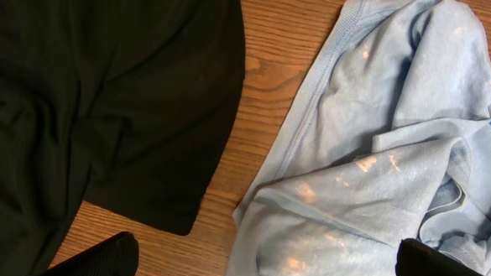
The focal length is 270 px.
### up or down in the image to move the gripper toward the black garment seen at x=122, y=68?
Up.

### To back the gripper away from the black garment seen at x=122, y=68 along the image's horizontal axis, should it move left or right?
Right.

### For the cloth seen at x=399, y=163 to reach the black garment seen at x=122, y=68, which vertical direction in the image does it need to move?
Up.

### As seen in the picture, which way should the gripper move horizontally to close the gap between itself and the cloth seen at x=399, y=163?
Right.

